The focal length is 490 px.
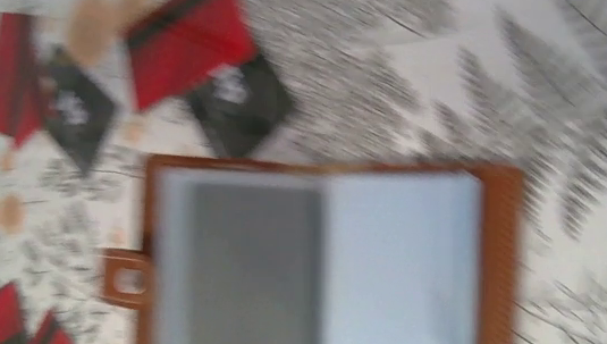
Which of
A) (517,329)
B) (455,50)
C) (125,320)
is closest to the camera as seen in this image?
(517,329)

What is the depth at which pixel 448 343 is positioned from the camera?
0.578ft

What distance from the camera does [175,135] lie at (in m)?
0.263

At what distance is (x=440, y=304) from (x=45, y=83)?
289 mm

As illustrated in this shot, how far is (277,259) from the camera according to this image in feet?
0.639

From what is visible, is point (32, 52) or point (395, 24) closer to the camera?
point (395, 24)

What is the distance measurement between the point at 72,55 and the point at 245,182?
188 mm

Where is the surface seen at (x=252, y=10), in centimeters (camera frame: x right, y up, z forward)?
(-2.4, 7.7, 24.1)

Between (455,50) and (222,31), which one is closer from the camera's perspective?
(455,50)

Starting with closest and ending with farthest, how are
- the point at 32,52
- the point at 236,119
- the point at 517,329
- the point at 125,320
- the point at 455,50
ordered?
the point at 517,329 < the point at 455,50 < the point at 236,119 < the point at 125,320 < the point at 32,52

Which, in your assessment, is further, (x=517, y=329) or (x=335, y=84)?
(x=335, y=84)

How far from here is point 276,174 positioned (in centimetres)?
20.4

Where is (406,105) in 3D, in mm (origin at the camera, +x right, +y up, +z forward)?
(41, 26, 196)

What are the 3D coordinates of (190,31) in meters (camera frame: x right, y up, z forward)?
(-0.059, 0.073, 0.262)

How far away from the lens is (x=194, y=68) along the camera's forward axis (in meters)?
0.258

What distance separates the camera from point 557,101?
167 mm

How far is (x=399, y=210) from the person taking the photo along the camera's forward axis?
19.4cm

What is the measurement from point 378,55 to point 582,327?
12.6 centimetres

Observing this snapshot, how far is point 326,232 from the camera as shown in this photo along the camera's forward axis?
0.657ft

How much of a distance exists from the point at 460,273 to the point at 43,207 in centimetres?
27.4

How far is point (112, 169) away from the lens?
288 millimetres

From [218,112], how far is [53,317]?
7.27 inches

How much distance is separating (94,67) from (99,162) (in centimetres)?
5.8
